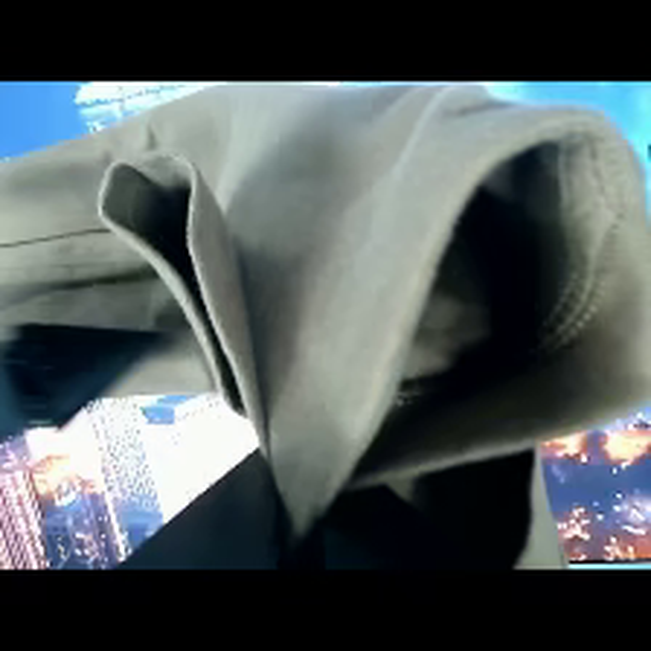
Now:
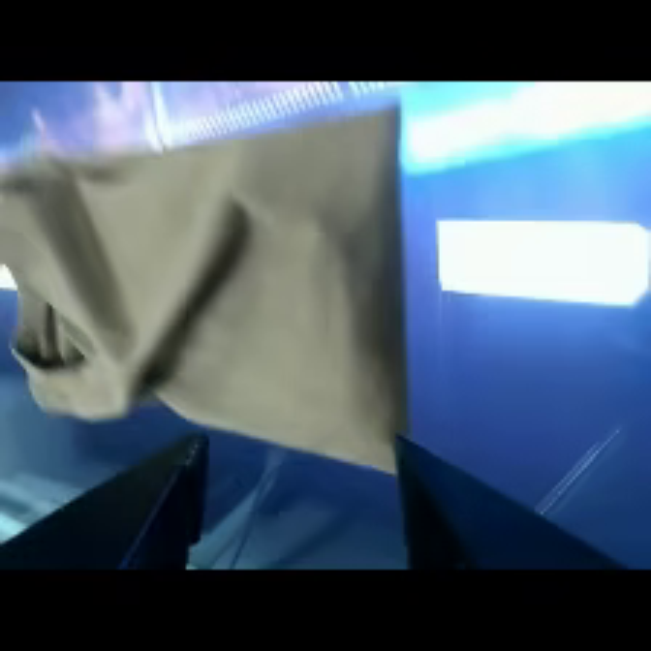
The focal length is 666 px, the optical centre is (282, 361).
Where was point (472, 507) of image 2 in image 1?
on the gripper
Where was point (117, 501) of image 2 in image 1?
on the gripper
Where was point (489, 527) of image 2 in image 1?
on the gripper
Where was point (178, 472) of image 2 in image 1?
on the gripper
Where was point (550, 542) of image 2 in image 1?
on the gripper
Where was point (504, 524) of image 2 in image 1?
on the gripper
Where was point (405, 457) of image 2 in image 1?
on the gripper
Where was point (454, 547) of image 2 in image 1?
on the gripper
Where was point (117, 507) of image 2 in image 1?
on the gripper
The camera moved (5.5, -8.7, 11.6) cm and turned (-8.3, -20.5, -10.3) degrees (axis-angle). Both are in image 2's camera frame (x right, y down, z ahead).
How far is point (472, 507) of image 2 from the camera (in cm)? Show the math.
In image 1: it moves with the camera, so can't triangulate
Depth by eye: about 15.1 cm
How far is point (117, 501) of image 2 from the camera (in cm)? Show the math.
In image 1: it moves with the camera, so can't triangulate
Depth by eye: about 14.2 cm
